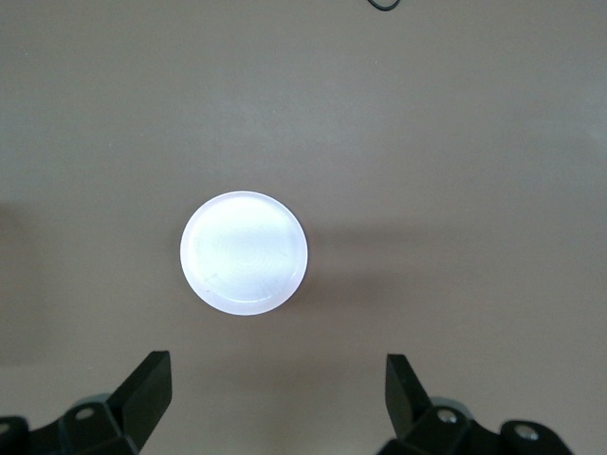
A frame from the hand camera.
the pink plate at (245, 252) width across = 185 mm
